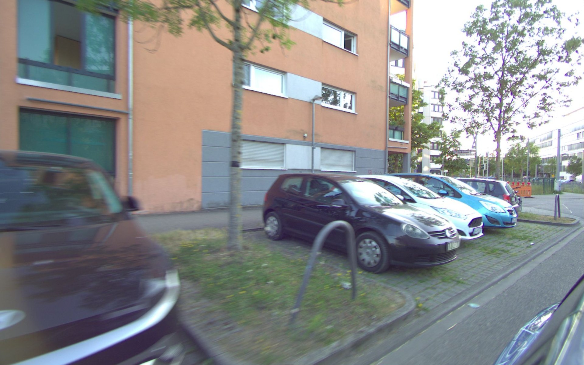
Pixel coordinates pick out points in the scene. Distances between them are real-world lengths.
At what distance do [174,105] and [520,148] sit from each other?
37285mm

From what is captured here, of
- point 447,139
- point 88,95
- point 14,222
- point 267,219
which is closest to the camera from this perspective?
point 14,222

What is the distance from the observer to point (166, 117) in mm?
9205

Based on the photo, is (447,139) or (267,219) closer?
(267,219)

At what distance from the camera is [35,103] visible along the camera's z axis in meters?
7.23

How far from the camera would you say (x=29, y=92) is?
716 cm

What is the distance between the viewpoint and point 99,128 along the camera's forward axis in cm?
834

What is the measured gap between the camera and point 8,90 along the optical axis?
693 cm

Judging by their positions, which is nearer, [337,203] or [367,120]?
[337,203]

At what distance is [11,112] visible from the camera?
698 cm

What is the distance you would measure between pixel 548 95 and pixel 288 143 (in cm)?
990

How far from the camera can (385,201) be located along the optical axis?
5.28 metres

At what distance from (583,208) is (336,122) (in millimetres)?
14171

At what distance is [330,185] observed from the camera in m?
5.88

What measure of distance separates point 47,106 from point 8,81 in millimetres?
825

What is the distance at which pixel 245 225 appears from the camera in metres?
7.57

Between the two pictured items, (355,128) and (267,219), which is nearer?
(267,219)

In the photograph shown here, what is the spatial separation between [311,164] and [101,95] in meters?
8.01

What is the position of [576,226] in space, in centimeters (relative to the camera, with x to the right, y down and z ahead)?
(927, 146, 971)

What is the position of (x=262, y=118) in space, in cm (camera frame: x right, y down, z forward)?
(-99, -222, 1144)

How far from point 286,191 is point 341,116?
884cm

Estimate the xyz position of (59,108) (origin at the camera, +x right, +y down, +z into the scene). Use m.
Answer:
(-5.69, -1.70, 7.52)

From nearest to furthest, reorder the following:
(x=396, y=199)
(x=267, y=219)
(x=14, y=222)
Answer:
1. (x=14, y=222)
2. (x=396, y=199)
3. (x=267, y=219)
